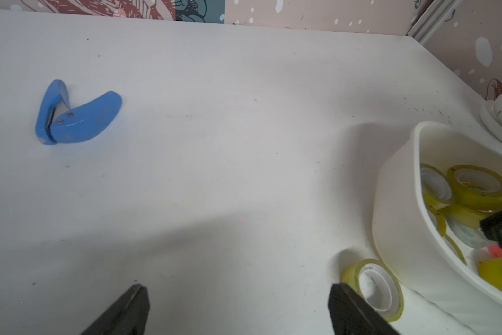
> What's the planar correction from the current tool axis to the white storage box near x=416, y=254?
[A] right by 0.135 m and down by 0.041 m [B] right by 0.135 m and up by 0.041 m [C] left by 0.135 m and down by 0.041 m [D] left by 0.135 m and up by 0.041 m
[A]
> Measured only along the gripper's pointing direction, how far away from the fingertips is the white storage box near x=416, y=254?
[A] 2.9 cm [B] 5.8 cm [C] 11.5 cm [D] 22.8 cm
[B]
